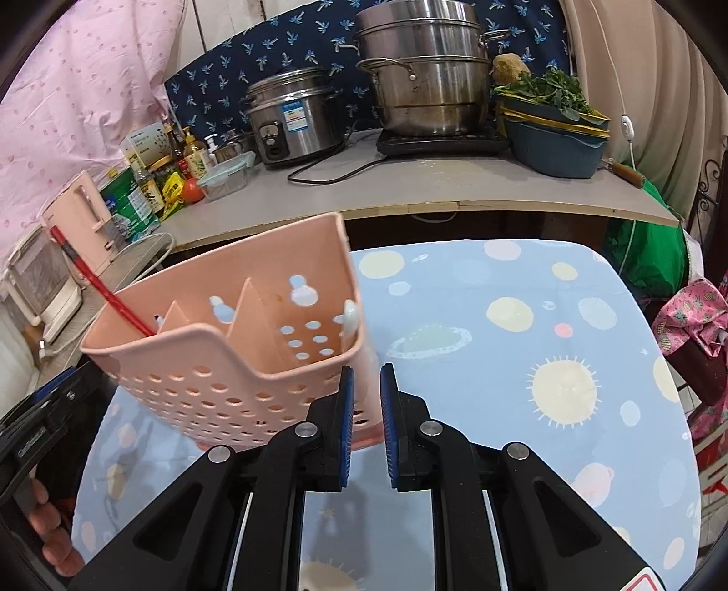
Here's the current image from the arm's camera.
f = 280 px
Is point column 181, row 105 at a shallower depth than point column 394, row 154? (Y/N) Answer: N.
please estimate depth for point column 201, row 245
Answer in a sentence. Answer: From the lens, point column 201, row 245 is about 51.6 centimetres away.
Can you measure point column 394, row 154 to point column 369, row 316? Answer in a sentence. Answer: Point column 394, row 154 and point column 369, row 316 sit about 41.6 centimetres from each other.
what's the real distance point column 181, row 105 to point column 545, row 272
Answer in a sentence. Answer: Point column 545, row 272 lies at a distance from point column 181, row 105 of about 130.1 centimetres.
Find the real distance, not the image one, between point column 298, row 345 and point column 501, row 292. Answer in a sentence. Answer: Measured point to point, point column 298, row 345 and point column 501, row 292 are 20.6 centimetres apart.
How much farther into the scene does point column 545, row 272 lie than point column 298, row 345? Answer in a sentence. Answer: Behind point column 298, row 345, at a greater camera distance, sits point column 545, row 272, by 8.6 centimetres.
What distance is point column 501, row 292 from the camera at? Answer in a sentence. Answer: The distance between the lens and point column 501, row 292 is 26.8 centimetres.
